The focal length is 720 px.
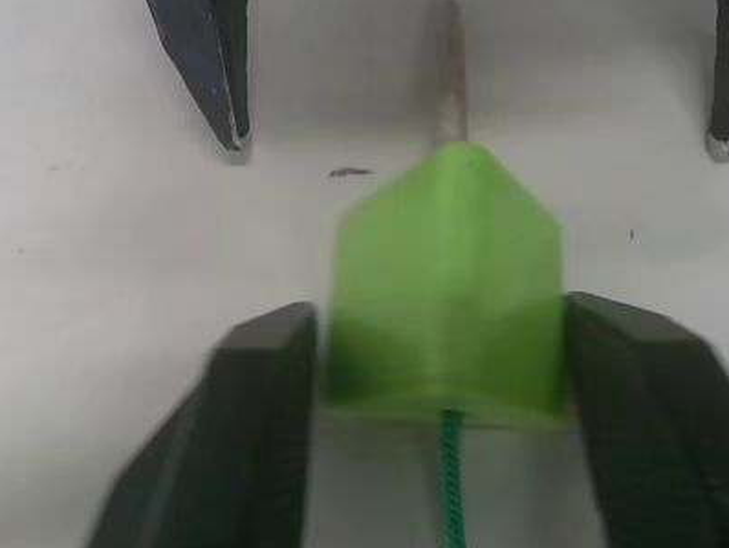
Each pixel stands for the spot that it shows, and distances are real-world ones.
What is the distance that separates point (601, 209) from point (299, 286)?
0.047 meters

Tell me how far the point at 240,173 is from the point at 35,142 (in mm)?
34

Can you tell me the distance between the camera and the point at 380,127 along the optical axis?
0.371 ft

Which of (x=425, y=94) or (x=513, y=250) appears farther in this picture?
(x=425, y=94)

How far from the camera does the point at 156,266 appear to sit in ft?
0.353

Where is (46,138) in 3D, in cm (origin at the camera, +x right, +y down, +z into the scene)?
(-5.1, -2.2, 11.5)

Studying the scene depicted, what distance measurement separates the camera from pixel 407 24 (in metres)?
0.118

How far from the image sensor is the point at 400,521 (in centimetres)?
9.5

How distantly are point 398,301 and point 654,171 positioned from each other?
49 mm

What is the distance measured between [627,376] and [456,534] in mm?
33

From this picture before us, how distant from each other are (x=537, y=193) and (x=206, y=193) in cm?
5.0

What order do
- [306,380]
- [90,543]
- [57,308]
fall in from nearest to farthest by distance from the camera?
[90,543], [306,380], [57,308]

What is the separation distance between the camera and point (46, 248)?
0.109 m

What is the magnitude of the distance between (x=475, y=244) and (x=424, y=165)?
0.014 m

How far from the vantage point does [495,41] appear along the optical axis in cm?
11.7

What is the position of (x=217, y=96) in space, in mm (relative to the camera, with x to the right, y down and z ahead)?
(-20, -25, 100)

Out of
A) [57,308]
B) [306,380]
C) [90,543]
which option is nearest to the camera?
[90,543]

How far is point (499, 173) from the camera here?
0.094 m

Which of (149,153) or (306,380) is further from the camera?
(149,153)

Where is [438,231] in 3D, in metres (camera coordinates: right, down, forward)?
(0.009, -0.005, 0.088)

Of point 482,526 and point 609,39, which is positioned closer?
point 482,526

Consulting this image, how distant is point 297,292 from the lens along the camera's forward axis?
10.5 cm

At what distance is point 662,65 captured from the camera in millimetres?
115
